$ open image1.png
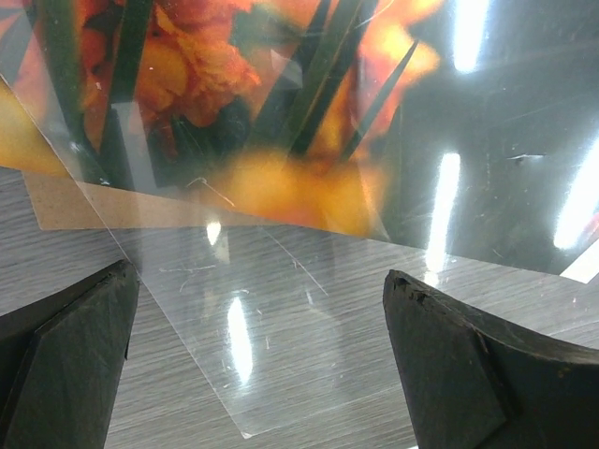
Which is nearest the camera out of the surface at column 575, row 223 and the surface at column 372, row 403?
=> the surface at column 575, row 223
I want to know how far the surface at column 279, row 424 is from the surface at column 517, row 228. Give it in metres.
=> 0.157 m
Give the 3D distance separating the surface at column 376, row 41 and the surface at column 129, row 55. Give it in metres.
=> 0.068 m
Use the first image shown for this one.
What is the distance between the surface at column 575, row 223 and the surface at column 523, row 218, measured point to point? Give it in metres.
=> 0.028 m
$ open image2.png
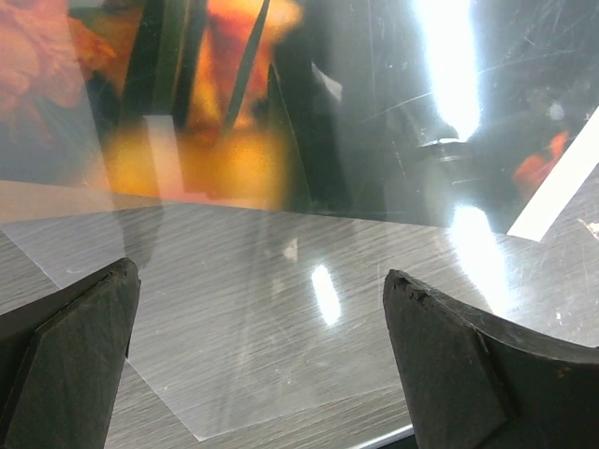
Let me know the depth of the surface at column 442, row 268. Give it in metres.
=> 0.195 m
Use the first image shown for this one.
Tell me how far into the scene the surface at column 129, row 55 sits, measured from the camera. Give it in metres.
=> 0.104 m
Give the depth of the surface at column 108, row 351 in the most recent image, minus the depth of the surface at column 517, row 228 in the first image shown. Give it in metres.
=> -0.062 m
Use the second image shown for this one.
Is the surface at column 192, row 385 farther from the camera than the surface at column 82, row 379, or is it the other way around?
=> the surface at column 192, row 385
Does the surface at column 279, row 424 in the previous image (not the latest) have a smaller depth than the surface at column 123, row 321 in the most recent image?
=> no
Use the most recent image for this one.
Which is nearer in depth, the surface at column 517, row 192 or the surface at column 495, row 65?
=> the surface at column 495, row 65
